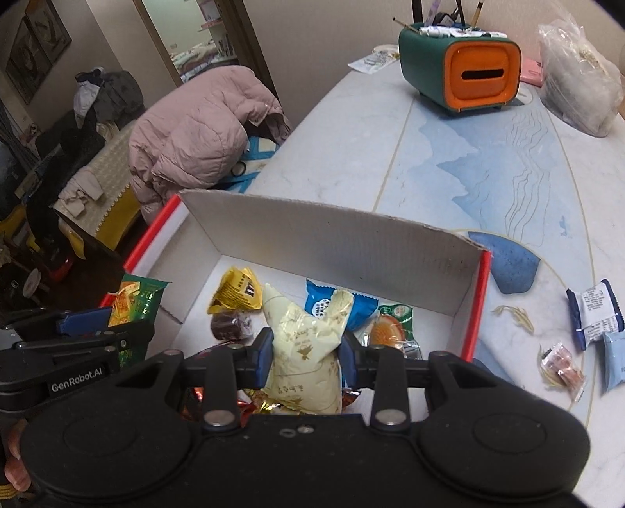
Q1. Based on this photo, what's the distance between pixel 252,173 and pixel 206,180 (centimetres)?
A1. Approximately 15 centimetres.

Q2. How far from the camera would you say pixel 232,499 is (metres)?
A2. Roughly 0.03 metres from the viewpoint.

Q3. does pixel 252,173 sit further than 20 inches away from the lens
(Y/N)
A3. Y

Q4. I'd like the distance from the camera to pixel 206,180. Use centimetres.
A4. Pixel 206,180 sits about 82 centimetres away.

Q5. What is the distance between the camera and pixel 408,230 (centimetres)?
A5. About 18 centimetres from the camera.

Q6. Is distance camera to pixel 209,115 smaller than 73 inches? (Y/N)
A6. Y

